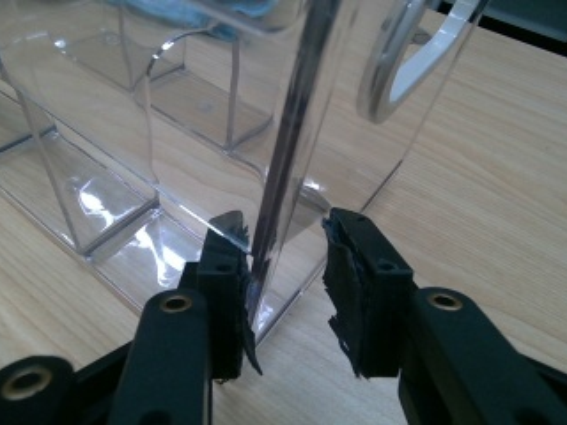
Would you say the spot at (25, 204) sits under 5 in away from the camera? Nope
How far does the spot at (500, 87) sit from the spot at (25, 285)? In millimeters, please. About 367 mm
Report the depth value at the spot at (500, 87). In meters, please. About 0.336 m
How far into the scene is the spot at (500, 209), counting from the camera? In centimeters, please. About 22.9 cm
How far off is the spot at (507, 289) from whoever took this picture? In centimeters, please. About 19.0 cm
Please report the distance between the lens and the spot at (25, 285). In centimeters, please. About 14.3 cm
